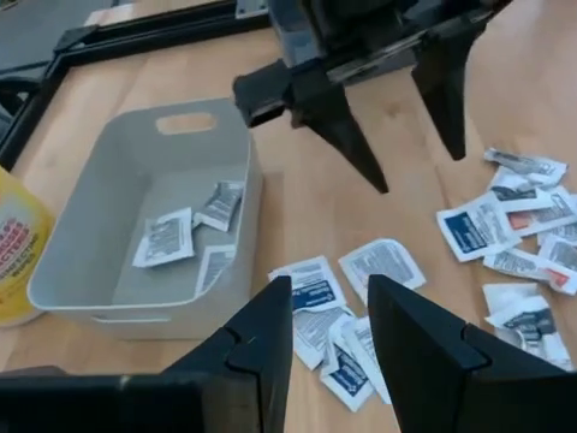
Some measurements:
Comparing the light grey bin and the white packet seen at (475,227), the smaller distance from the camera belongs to the white packet.
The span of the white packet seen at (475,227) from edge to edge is 5.0 cm.
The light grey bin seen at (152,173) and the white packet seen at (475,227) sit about 30.9 cm from each other.
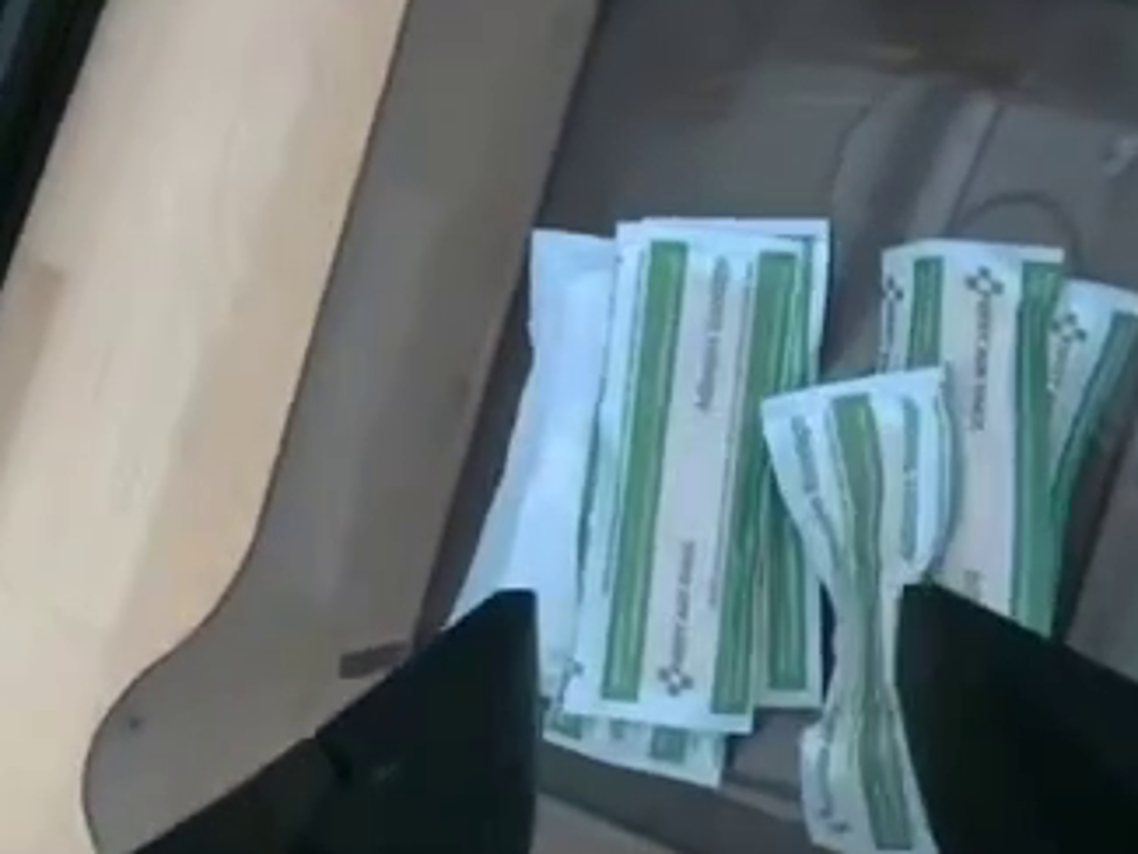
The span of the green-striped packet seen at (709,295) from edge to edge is 3.0 cm.
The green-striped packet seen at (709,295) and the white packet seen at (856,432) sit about 3.6 cm from each other.
